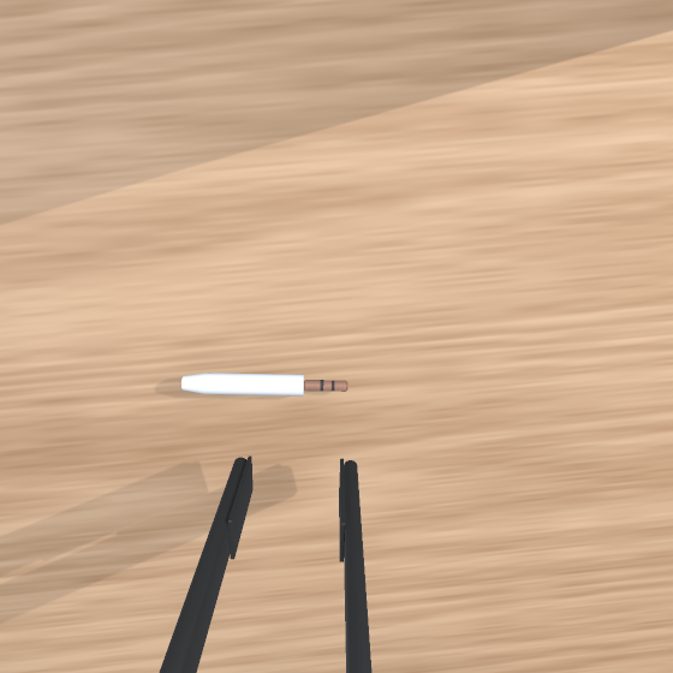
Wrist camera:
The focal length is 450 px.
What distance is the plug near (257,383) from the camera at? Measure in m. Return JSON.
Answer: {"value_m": 0.140}
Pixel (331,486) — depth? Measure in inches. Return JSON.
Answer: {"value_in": 6.1}
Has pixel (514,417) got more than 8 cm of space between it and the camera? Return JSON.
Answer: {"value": true}
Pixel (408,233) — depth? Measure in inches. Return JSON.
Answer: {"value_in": 5.4}
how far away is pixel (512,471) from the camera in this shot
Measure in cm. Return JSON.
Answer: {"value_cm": 15.8}
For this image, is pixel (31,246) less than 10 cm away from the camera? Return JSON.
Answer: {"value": false}
